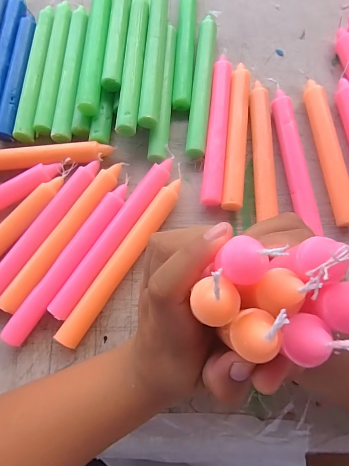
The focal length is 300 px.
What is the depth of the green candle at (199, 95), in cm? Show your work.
Edges: (210, 16), (194, 158)
Physical size ~ 14.9 cm
Size in pixels = sqrt((210 - 194)**2 + (158 - 16)**2) = 143 px
Distance = focal length * physical size / size in pixels = 300 * 14.9 / 143 = 31.3 cm
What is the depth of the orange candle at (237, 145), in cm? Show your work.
Edges: (243, 64), (231, 211)
Physical size ~ 14.5 cm
Size in pixels = sqrt((243 - 231)**2 + (211 - 64)**2) = 147 px
Distance = focal length * physical size / size in pixels = 300 * 14.5 / 147 = 29.6 cm
